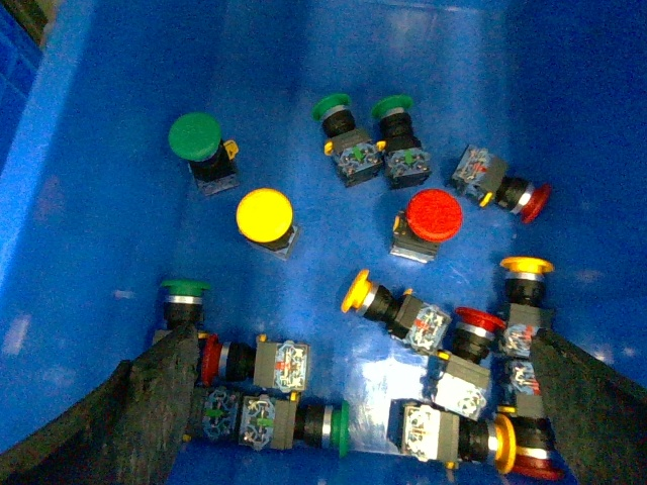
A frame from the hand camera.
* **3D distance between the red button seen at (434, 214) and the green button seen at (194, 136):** 176 millimeters
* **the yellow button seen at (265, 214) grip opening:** 39 millimeters
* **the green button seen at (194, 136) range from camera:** 285 millimeters
